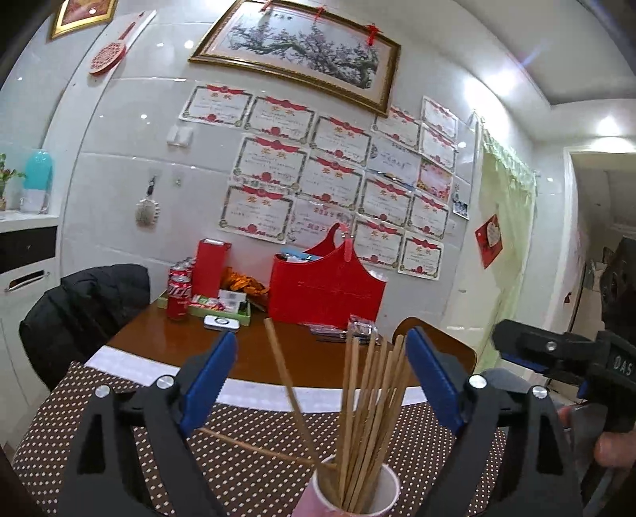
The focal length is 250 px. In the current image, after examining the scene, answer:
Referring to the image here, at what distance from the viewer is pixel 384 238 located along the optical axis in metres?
1.09

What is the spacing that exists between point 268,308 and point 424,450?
25.91 inches

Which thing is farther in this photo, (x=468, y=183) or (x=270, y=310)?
(x=468, y=183)

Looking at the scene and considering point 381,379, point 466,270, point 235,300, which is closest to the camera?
point 381,379

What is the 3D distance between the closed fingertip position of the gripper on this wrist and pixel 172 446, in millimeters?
96

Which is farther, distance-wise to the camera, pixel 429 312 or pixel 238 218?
pixel 429 312

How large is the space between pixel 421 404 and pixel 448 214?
3.440 ft

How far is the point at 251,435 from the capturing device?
28.6cm

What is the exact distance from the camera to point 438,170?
1.12 meters

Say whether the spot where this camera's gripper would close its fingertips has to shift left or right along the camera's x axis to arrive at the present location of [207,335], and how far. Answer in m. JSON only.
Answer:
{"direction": "left", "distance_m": 0.280}

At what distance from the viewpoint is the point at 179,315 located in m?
0.57

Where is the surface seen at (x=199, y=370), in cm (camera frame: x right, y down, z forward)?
(-4.7, 4.1, 8.2)

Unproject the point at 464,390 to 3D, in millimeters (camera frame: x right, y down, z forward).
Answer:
(52, 45, 69)

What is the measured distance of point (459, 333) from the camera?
1507mm

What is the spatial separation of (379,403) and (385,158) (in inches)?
42.03

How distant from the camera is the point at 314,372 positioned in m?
0.53

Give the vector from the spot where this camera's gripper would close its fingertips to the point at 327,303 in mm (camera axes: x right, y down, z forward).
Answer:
(28, 96, 706)

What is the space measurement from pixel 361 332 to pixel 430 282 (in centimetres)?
60.8

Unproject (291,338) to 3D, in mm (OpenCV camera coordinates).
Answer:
(-80, 212, 693)

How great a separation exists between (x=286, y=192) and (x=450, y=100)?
1.19 m

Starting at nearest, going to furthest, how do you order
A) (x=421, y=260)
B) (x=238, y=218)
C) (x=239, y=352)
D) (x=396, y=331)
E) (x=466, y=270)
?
(x=239, y=352) < (x=238, y=218) < (x=396, y=331) < (x=421, y=260) < (x=466, y=270)

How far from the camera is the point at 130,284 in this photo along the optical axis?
537 mm

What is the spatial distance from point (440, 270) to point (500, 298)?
3.195ft

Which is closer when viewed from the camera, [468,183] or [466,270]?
[468,183]

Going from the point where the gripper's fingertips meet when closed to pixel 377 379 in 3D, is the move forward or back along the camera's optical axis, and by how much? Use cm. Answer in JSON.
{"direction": "forward", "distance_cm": 8.0}

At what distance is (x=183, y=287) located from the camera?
572mm

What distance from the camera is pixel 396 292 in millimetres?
1157
